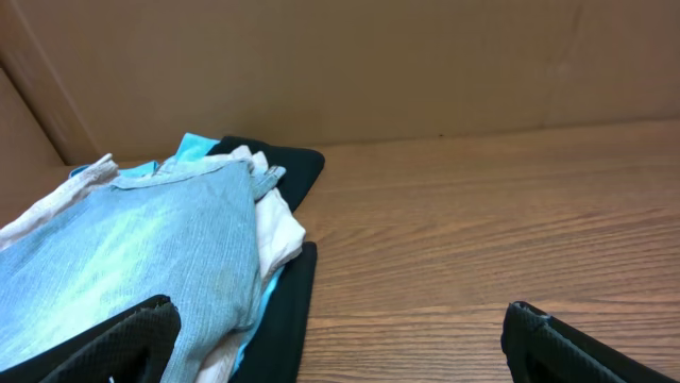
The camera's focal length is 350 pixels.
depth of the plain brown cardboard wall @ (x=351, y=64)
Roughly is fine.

53 cm

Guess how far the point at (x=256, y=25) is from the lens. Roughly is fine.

50 cm

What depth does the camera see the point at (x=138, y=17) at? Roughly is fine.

49 cm

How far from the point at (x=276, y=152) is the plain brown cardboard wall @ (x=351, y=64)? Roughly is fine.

18 cm

